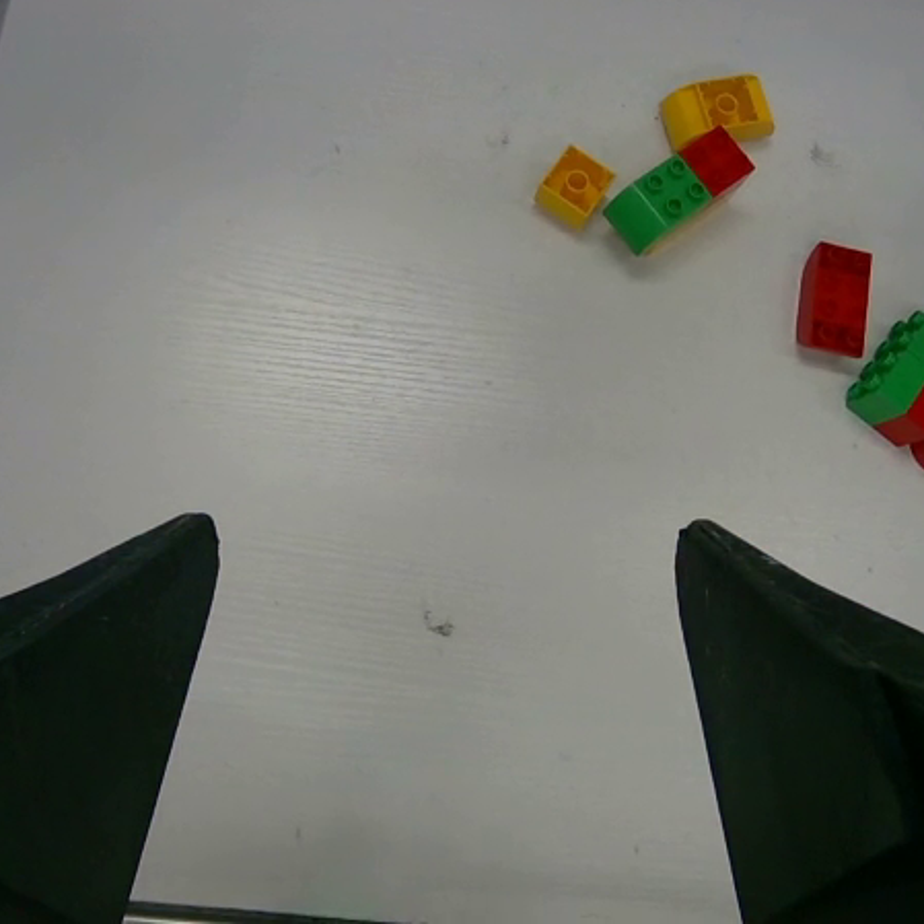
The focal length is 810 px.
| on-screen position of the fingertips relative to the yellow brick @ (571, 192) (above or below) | below |
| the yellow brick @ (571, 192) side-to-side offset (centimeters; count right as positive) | 5.9 |
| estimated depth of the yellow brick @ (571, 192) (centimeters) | 43.5 |
